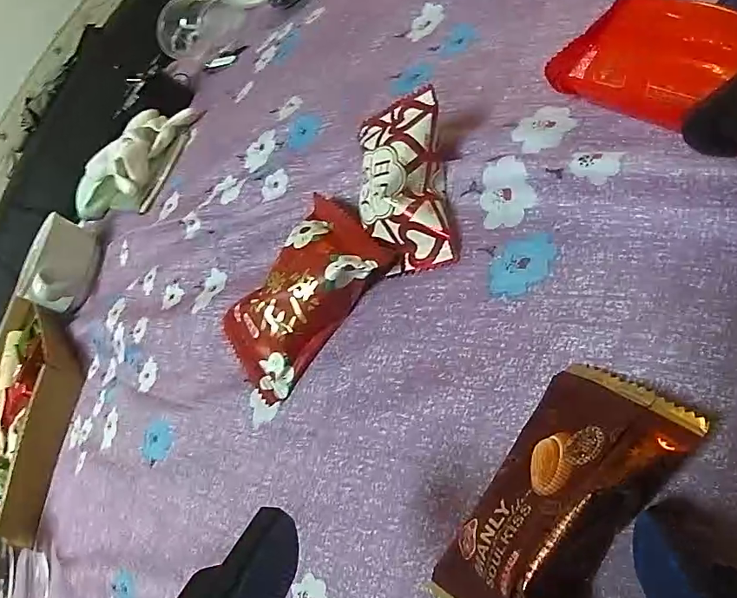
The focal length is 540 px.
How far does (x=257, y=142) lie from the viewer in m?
0.324

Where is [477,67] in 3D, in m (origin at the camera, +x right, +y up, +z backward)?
(0.045, 0.107, -0.226)

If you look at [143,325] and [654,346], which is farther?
[143,325]

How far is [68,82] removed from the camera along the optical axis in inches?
50.45

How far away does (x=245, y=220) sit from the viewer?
0.941 ft

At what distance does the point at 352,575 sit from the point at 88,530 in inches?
9.05

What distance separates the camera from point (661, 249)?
13.4 cm

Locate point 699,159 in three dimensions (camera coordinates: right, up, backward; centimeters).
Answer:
(9.6, 4.5, -13.5)

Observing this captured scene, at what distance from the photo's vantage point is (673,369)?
0.118m

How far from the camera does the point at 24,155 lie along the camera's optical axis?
126.7 cm

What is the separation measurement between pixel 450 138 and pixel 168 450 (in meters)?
0.198

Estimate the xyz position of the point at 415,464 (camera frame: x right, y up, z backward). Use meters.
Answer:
(0.014, -0.050, -0.158)

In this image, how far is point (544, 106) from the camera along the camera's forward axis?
188mm

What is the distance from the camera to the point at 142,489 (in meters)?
0.257

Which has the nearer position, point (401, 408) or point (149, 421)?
point (401, 408)

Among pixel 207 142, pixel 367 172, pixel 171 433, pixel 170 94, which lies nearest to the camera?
pixel 367 172

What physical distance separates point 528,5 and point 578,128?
0.324 feet

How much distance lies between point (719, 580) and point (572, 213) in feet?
0.388

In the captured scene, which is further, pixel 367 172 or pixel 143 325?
pixel 143 325

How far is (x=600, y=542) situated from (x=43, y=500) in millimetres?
440

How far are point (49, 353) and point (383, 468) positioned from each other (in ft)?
1.133

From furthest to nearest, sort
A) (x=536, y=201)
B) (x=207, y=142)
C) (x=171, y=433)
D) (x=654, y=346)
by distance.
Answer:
(x=207, y=142), (x=171, y=433), (x=536, y=201), (x=654, y=346)

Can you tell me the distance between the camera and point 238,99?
40.6cm
